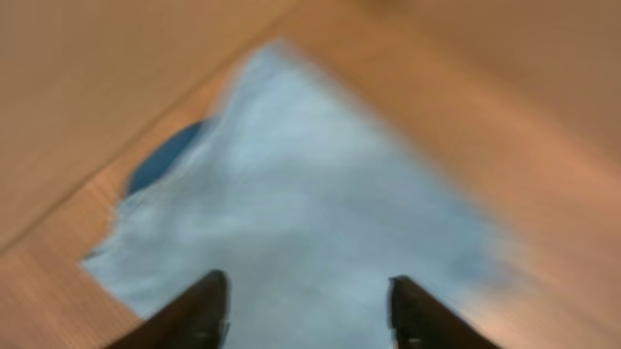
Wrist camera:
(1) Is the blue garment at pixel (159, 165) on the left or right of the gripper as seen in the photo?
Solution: Looks like left.
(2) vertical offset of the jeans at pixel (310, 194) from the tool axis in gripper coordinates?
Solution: In the gripper's own frame, the vertical correction needed to align with the jeans at pixel (310, 194) is 8.5 cm down.
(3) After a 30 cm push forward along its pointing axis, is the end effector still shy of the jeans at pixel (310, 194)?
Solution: No
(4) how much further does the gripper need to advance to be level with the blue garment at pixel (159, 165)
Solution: About 22.7 cm along the axis.
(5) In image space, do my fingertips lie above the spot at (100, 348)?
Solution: Yes.
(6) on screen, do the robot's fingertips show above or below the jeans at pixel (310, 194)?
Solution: In the photo, the robot's fingertips are below the jeans at pixel (310, 194).
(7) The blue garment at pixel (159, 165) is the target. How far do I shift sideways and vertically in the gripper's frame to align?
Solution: Move the gripper 15.9 cm to the left and 6.3 cm down.
